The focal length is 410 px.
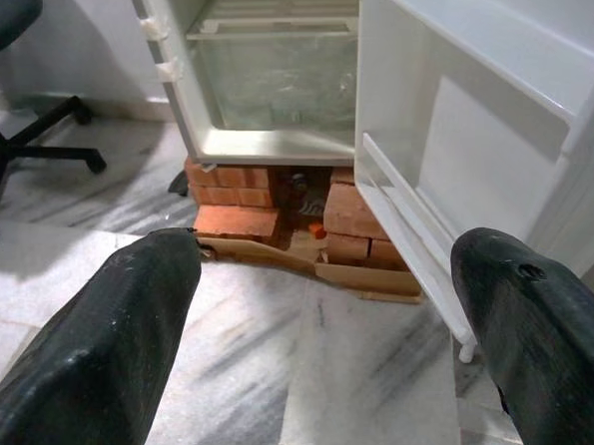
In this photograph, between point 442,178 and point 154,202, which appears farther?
point 154,202

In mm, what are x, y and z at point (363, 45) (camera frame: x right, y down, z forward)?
(84, -221, 509)

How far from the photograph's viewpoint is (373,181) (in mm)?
662

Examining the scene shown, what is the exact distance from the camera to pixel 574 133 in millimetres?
267

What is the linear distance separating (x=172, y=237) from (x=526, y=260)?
0.072 meters

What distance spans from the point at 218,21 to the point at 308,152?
0.298m

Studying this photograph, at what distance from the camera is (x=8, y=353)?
2.846ft

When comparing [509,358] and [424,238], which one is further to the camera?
[424,238]

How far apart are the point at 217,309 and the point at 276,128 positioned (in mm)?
420

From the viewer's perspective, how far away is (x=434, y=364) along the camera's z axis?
77.9cm

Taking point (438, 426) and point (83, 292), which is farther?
point (438, 426)

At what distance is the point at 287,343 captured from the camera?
83.5 cm

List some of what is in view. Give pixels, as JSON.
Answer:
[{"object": "clear crisper drawer", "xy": [281, 83]}]

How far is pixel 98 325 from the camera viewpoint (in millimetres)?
60

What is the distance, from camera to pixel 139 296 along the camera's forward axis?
68 mm

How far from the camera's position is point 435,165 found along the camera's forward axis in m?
0.575

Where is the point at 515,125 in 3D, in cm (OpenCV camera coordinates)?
(21.7, -9.6, 39.9)

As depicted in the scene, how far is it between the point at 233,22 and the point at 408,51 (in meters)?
0.377
